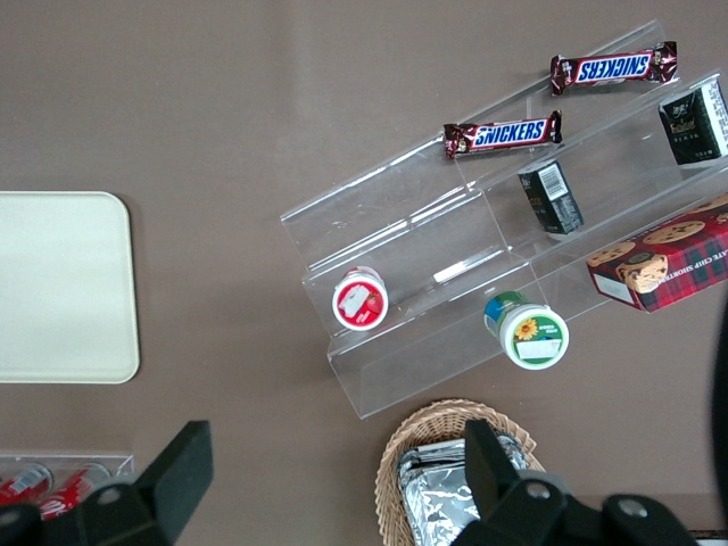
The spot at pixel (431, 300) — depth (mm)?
564 mm
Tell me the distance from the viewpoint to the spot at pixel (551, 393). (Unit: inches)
23.7 in
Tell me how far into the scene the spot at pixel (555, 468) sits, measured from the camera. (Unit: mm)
625 mm
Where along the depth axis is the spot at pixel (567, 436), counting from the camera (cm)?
61.1 cm
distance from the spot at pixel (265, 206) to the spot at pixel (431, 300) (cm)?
23.9 cm
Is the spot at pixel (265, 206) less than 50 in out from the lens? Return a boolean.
True
